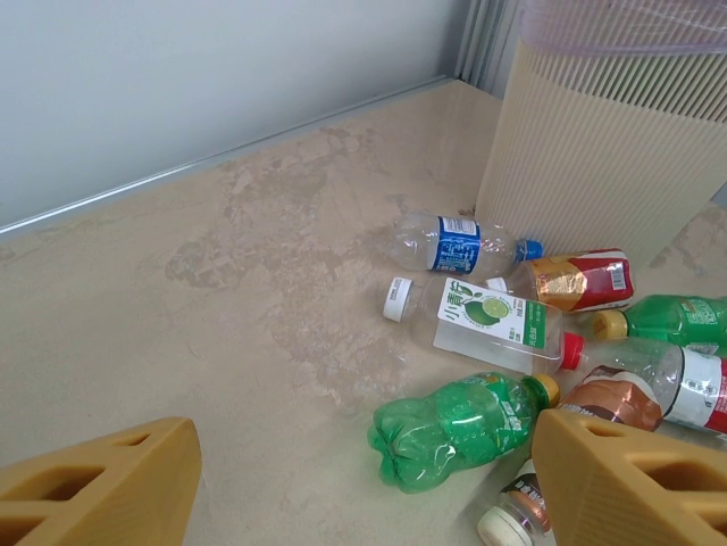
### Tell me the distance from the viewpoint to the bottles seen at x=454, y=427. Report lengths in centimetres.
approx. 29.9 centimetres

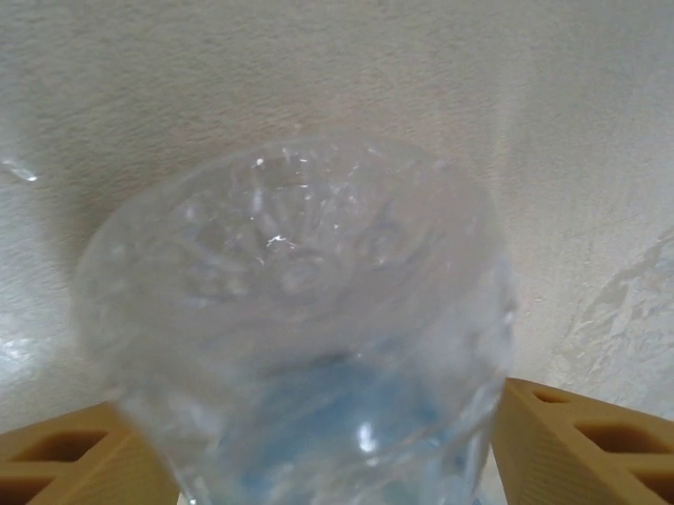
### Tell me the distance from the viewpoint to the spot at pixel x=389, y=24. Report lengths in centimetres.
approx. 8.0 centimetres

